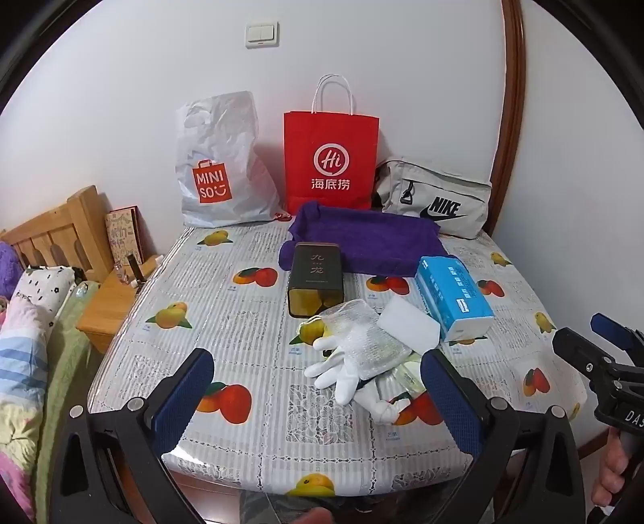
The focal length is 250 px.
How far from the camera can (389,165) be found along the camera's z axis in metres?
0.58

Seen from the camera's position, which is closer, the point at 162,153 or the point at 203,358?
the point at 203,358

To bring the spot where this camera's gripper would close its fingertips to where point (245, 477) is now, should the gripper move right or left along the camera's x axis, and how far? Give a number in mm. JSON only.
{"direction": "left", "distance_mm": 78}

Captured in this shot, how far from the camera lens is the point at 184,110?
37.6 centimetres

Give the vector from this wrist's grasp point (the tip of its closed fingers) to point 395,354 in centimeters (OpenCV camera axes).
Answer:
(9.5, 5.7, 15.5)

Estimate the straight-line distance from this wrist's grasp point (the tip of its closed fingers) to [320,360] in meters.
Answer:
0.21

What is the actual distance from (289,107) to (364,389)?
26.59 inches

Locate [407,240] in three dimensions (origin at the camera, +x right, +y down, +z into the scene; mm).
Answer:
(219, -97, 570)

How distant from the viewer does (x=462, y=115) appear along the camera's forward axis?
553mm

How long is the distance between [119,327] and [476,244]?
872 millimetres

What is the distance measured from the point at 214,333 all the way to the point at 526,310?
617 millimetres

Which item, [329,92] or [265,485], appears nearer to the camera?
[265,485]

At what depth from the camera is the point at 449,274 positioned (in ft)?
1.27

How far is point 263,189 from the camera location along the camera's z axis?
0.55 m

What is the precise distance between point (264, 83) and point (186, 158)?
0.991 feet

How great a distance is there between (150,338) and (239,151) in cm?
39.9

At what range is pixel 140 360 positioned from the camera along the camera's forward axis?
0.29 m

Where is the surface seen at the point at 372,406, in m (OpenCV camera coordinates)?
(0.064, 0.148, 0.257)

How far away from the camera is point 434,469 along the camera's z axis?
0.20m

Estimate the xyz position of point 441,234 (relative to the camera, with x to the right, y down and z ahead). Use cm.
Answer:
(34.3, -12.5, 61.9)

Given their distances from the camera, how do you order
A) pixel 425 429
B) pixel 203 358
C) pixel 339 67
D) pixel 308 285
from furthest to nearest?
pixel 339 67
pixel 308 285
pixel 425 429
pixel 203 358

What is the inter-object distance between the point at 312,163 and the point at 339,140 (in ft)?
0.28

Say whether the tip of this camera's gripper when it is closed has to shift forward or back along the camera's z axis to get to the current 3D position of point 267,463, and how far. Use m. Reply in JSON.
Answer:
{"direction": "forward", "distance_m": 0.082}

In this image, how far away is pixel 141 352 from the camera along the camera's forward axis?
0.975 feet

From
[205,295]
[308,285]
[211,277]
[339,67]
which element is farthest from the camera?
[339,67]

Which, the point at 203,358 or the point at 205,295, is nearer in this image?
the point at 203,358

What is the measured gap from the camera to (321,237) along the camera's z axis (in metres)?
0.56
